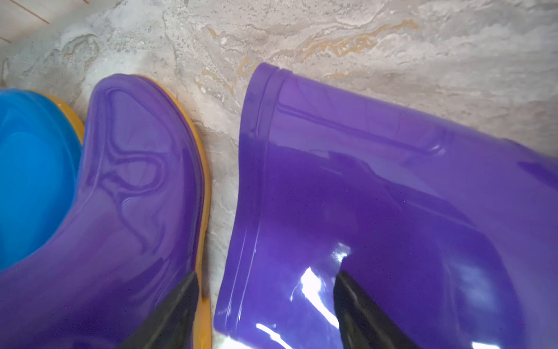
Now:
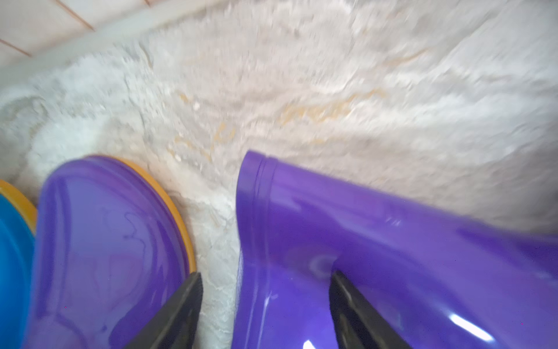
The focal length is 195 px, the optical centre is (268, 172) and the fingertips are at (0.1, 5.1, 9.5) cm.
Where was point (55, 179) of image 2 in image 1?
[101, 92]
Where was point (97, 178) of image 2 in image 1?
[135, 93]
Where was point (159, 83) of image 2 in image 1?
[192, 20]
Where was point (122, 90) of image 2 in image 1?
[160, 27]
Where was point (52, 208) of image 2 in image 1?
[98, 115]
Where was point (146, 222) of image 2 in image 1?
[173, 140]
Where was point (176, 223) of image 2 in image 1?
[197, 148]
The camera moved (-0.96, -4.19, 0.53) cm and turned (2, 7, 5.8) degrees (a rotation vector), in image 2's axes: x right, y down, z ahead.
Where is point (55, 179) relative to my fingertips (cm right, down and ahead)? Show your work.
In image 1: (101, 92)
Lens distortion: small, but non-square pixels can throw off triangulation
Depth ≈ 12.7 cm
Right of the camera = (x − centre x) × depth / focal length = (55 − 268) × 12.7 / 195 = -13.9 cm
Down from the camera = (y − centre y) × depth / focal length = (179 − 172) × 12.7 / 195 = 0.5 cm
Offset = (right, down, depth) − fingertips = (-13.9, 0.5, 12.7) − (0.1, 5.1, 9.5) = (-14.0, -4.6, 3.2) cm
If I closed now, would that point be between the fingertips? no
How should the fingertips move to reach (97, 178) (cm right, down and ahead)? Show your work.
In image 1: (135, 93)
Lens distortion: small, but non-square pixels can throw off triangulation
Depth ≈ 12.6 cm
Right of the camera = (x − centre x) × depth / focal length = (97 − 268) × 12.6 / 195 = -11.0 cm
Down from the camera = (y − centre y) × depth / focal length = (178 − 172) × 12.6 / 195 = 0.4 cm
Offset = (right, down, depth) − fingertips = (-11.0, 0.4, 12.6) − (0.1, 5.1, 9.5) = (-11.1, -4.7, 3.1) cm
If I closed now, would that point be between the fingertips? no
